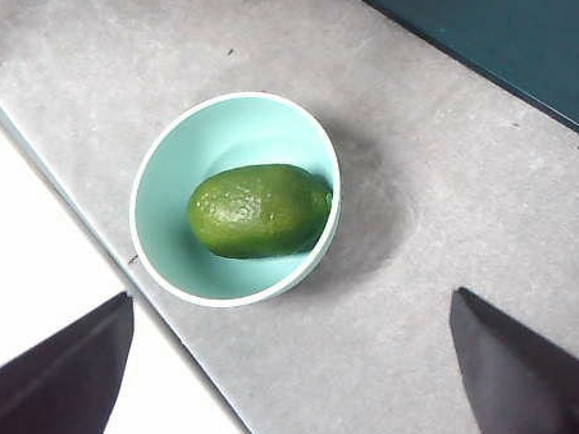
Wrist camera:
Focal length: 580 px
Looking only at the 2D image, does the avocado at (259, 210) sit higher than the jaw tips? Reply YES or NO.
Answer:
YES.
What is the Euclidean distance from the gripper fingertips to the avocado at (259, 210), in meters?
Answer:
0.181 meters.
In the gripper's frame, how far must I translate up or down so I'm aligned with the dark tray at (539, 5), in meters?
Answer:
It's 0.038 meters up in the gripper's frame.
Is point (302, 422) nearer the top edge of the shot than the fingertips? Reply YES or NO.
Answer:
NO.
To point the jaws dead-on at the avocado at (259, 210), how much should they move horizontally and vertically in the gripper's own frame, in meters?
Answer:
Move the gripper 0.018 meters left and 0.057 meters down.
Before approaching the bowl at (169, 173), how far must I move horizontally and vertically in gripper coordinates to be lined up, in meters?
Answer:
Aligning the claw with the bowl at (169, 173) in the gripper's own frame takes 0.072 meters left and 0.053 meters down.
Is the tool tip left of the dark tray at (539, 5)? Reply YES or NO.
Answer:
YES
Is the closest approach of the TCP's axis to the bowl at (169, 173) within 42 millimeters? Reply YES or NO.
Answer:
NO
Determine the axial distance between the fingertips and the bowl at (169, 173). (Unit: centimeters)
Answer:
Still 21.2 centimeters.
